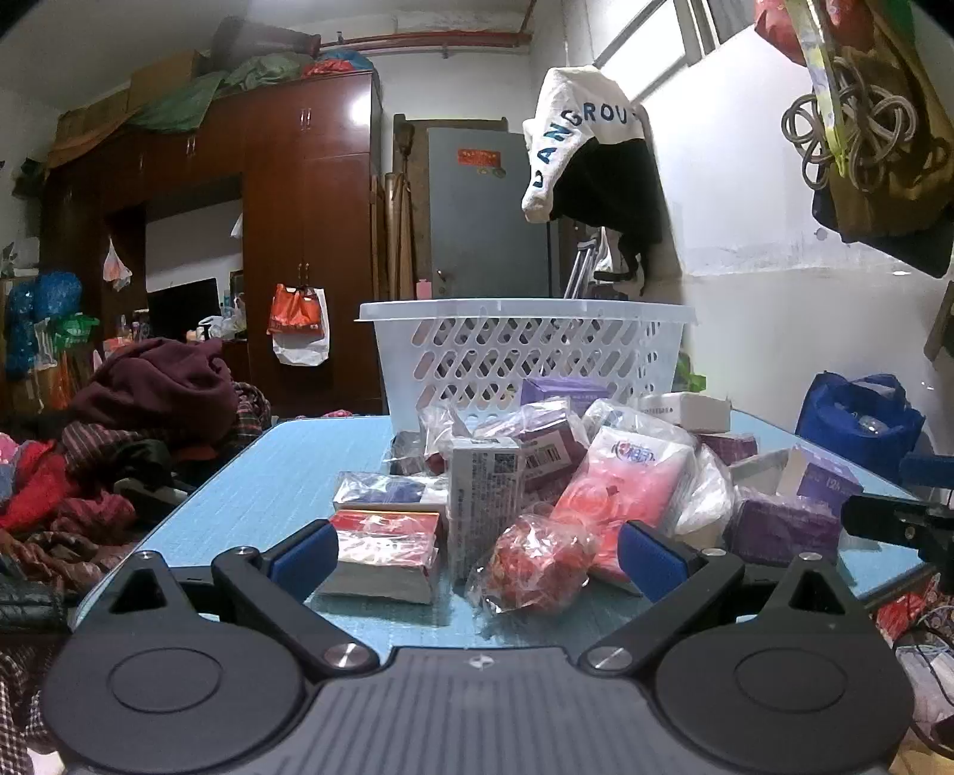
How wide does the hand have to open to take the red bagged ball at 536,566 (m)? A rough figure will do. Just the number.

0.04

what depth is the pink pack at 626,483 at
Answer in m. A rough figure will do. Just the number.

0.20

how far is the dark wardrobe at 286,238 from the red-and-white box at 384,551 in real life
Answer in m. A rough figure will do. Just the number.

2.50

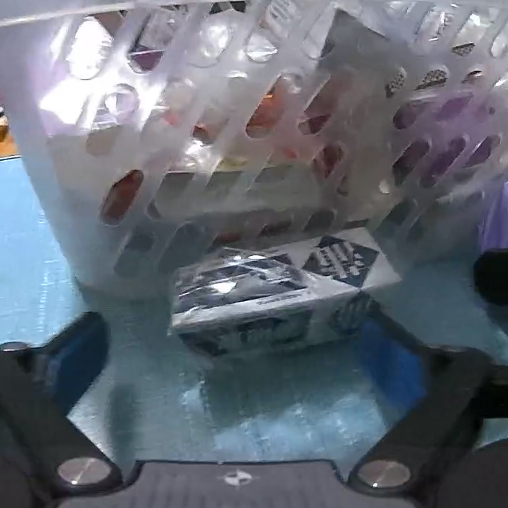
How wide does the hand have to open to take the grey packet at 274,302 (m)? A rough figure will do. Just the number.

0.03

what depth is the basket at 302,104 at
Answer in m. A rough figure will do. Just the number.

0.15

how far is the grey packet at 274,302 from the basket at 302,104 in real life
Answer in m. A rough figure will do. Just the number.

0.06

